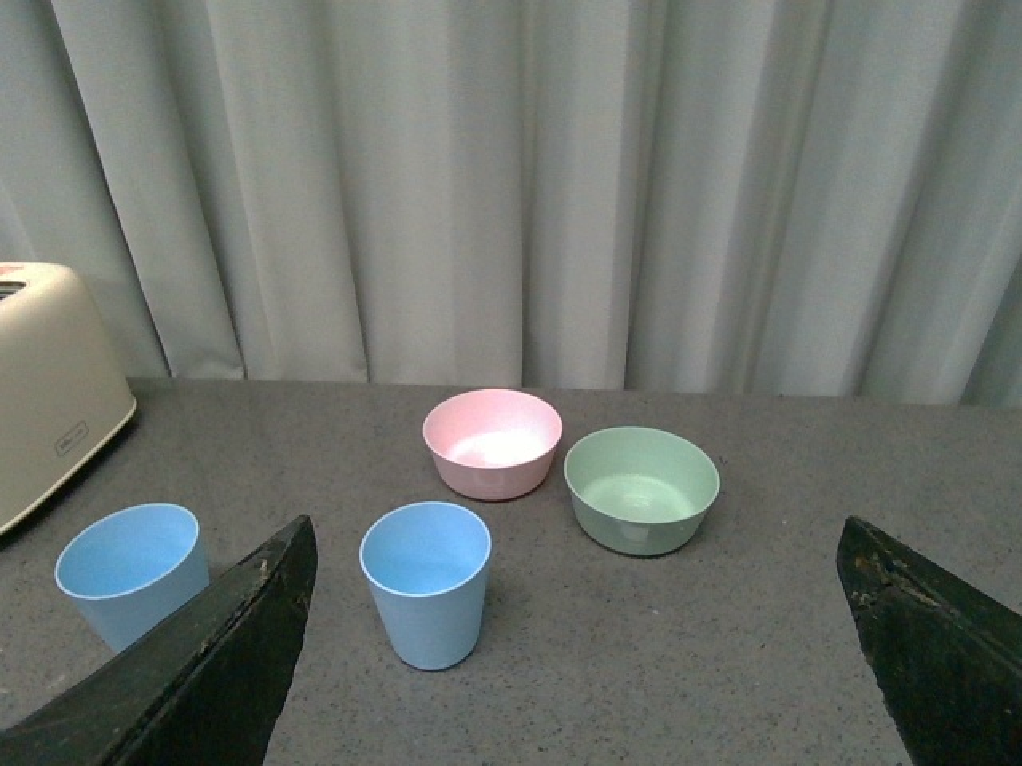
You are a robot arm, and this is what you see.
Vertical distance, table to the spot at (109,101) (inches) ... 11.7
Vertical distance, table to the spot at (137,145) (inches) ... 10.3
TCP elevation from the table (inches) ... 11.0
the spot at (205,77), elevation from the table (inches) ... 12.3
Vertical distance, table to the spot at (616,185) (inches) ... 8.8
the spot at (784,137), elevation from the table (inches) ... 10.3
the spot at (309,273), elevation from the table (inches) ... 5.4
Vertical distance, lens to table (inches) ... 13.7
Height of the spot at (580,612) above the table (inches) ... 0.0
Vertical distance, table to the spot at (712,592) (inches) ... 0.0
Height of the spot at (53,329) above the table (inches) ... 5.2
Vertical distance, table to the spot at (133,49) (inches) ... 13.2
